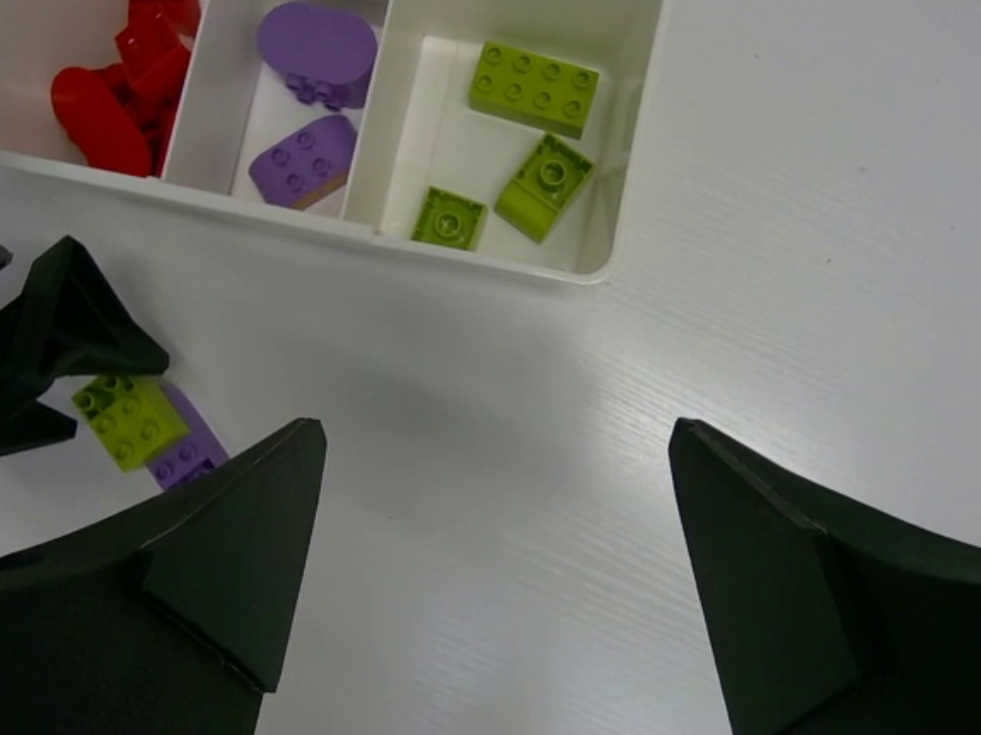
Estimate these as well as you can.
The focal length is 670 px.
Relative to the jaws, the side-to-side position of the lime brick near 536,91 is 0.8 inches right.
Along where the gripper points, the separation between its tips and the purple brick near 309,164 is 8.5 inches.
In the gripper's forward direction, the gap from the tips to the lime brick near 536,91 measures 9.7 inches.
